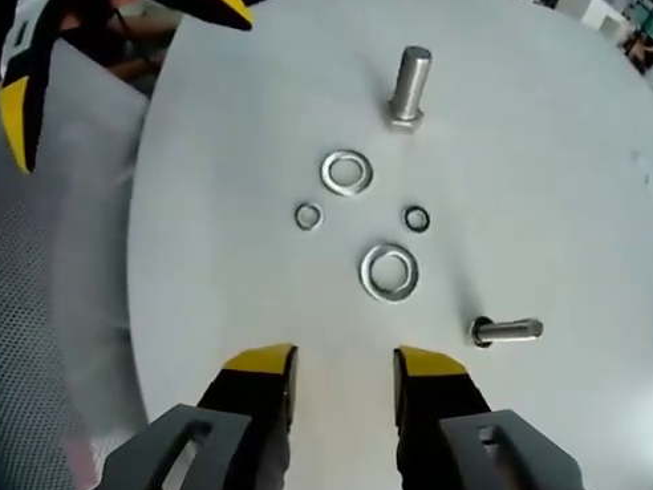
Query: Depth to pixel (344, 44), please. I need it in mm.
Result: 233mm
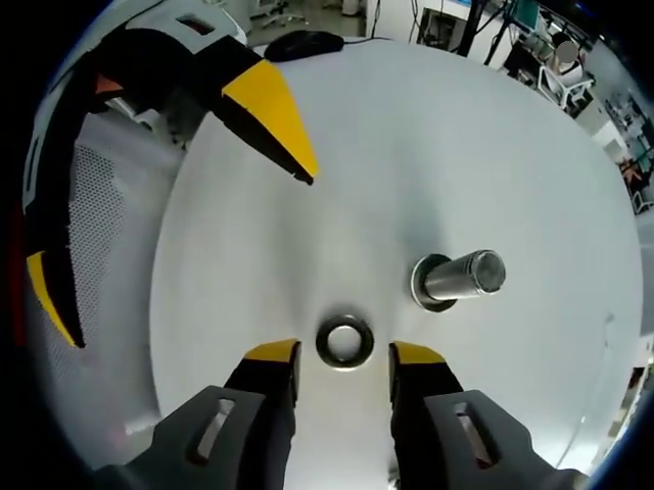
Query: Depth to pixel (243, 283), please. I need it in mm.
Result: 137mm
